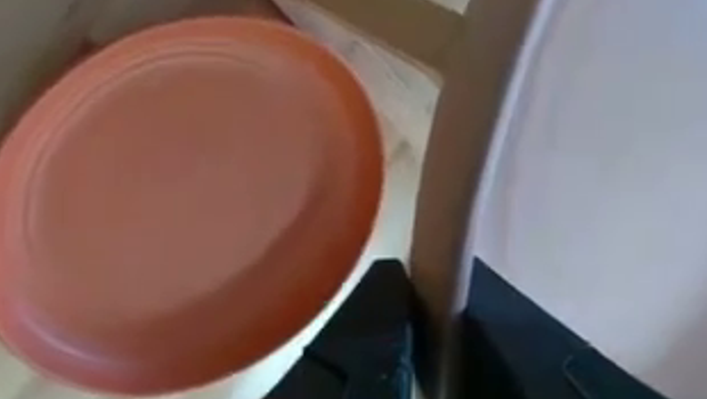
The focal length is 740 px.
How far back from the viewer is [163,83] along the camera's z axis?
318 mm

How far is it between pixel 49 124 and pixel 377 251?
0.738ft

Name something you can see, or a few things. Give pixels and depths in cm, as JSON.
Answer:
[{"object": "terracotta plate", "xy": [183, 199], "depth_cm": 35.8}]

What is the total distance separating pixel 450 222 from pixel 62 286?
296 millimetres

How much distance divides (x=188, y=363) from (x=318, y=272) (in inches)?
3.28

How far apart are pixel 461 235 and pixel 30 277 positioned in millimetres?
288

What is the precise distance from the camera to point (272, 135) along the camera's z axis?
0.364 metres

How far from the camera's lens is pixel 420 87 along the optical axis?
414 millimetres

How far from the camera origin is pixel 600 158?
0.123 m

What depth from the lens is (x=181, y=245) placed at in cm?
36.9

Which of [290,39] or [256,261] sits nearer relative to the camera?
[290,39]

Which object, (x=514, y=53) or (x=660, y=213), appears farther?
(x=660, y=213)

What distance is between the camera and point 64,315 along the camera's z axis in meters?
0.344

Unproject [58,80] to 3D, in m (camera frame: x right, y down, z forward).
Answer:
(-0.112, -0.045, 0.278)

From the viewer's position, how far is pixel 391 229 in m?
0.459

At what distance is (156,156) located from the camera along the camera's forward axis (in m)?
0.337

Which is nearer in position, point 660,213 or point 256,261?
point 660,213

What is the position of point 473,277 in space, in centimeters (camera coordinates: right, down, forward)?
(1.6, 1.0, 9.8)
